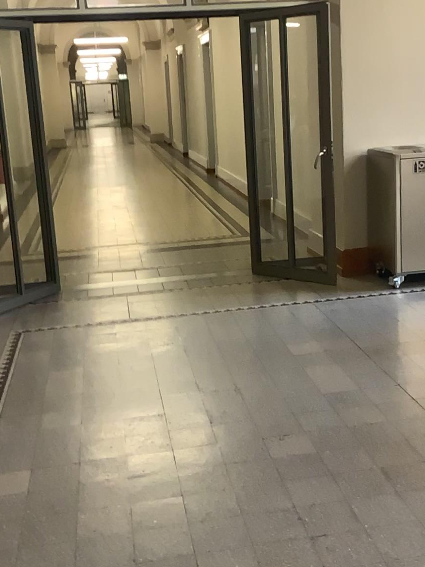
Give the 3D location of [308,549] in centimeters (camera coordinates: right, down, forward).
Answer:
(32, 89, 268)

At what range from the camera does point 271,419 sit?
12.2ft

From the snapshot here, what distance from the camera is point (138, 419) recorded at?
12.5ft

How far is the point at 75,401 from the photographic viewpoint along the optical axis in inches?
160

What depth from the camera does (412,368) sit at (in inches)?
165

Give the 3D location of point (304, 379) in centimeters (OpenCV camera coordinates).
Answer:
(49, 50, 416)

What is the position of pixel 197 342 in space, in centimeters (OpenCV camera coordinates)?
(-9, 36, 481)

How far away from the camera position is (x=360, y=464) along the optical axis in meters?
3.23

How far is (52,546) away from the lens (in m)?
2.82

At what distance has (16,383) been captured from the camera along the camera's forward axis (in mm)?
4359

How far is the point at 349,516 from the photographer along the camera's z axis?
286cm

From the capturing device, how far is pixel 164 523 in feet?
9.53
